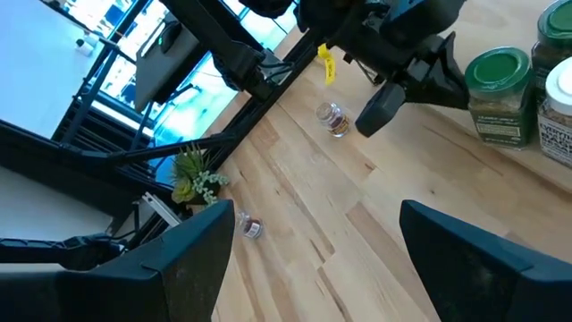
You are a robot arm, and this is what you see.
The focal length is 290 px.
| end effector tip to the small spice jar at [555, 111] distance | 0.216 m |
